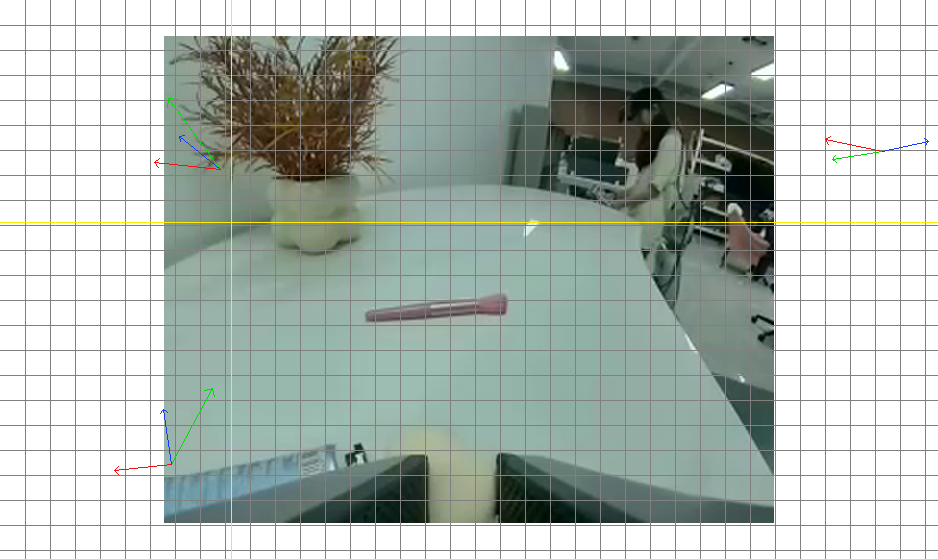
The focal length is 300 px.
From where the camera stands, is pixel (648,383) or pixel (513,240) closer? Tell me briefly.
Going with pixel (648,383).
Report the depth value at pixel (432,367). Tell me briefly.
The camera is 190 millimeters from pixel (432,367).
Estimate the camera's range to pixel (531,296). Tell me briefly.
Maybe 287 millimeters.
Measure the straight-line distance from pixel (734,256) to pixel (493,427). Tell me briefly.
About 5509 millimeters, straight-line.
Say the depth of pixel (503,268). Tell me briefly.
About 337 millimeters.
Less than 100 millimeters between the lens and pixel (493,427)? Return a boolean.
false
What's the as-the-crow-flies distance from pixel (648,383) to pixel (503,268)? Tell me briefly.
Estimated: 190 millimeters.
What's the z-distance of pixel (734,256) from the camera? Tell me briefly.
3854 millimeters.
